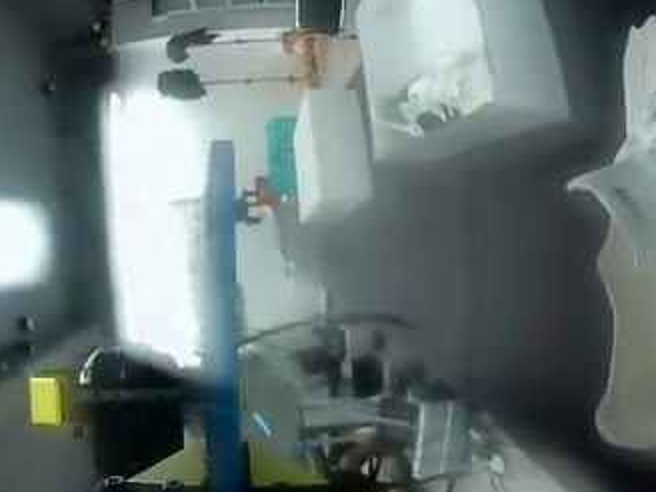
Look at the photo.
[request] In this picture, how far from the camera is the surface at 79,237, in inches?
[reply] Looking through the camera, the surface at 79,237 is about 164.1 in away.
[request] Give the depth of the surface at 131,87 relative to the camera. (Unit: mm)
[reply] From the viewpoint of this photo, the surface at 131,87 is 4252 mm away.
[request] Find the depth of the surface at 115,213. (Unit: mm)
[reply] The surface at 115,213 is at a depth of 4206 mm.
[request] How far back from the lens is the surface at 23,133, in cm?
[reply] The distance from the camera to the surface at 23,133 is 323.0 cm.
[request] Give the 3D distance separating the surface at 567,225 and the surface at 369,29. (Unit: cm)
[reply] The surface at 567,225 and the surface at 369,29 are 47.3 cm apart.
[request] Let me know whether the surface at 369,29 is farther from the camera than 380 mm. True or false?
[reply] true
